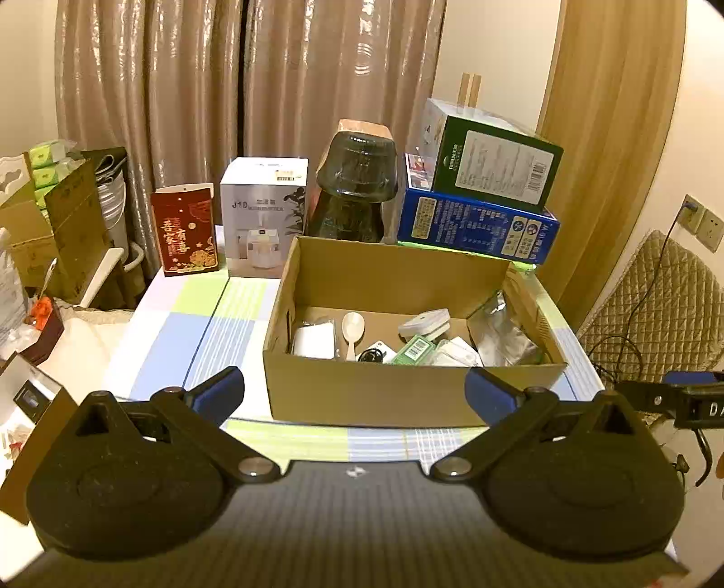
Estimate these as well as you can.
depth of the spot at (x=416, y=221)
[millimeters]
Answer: 538 mm
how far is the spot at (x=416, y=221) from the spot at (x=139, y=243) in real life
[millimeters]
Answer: 1550 mm
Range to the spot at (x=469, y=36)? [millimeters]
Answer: 862 mm
